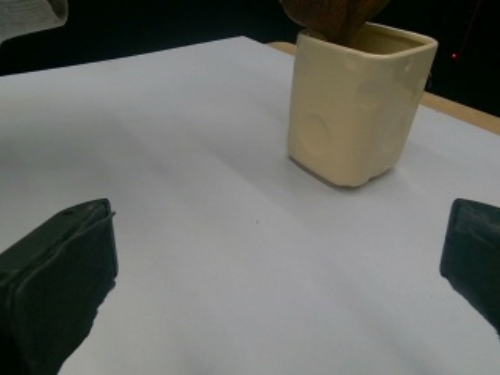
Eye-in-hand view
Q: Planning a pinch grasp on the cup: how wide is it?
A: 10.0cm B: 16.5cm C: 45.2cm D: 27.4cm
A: A
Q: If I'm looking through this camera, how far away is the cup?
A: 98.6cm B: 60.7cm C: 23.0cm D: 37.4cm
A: C
